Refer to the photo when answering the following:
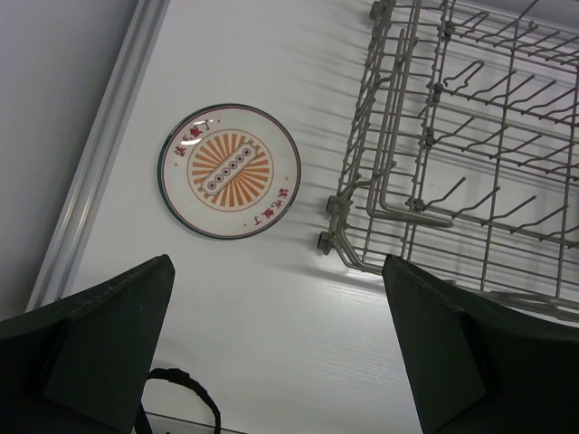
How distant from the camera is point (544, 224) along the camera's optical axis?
533 mm

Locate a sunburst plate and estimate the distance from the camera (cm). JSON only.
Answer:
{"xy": [230, 171], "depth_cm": 50.7}

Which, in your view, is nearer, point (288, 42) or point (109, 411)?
point (109, 411)

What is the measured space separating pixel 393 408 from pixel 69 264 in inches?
18.90

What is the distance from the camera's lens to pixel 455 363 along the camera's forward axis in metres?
0.08

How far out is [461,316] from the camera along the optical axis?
82 mm

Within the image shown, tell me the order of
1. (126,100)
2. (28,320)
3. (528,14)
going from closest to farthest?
1. (28,320)
2. (126,100)
3. (528,14)

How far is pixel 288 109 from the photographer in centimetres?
54.1

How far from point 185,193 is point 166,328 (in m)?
0.18

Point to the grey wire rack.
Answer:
[470,154]

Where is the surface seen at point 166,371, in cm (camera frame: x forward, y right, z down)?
(42.9, -15.4, 18.8)

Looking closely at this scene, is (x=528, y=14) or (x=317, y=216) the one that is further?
(x=528, y=14)

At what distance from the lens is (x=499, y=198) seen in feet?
1.76

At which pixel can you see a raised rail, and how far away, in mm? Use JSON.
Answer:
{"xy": [99, 163], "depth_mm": 506}

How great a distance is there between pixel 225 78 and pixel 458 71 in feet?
1.21

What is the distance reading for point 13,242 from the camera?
0.49 m

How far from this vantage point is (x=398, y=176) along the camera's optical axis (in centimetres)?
52.6

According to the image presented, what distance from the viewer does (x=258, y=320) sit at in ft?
1.57

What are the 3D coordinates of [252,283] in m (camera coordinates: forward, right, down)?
(0.489, -0.055, 0.091)

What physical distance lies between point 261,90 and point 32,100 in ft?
1.02
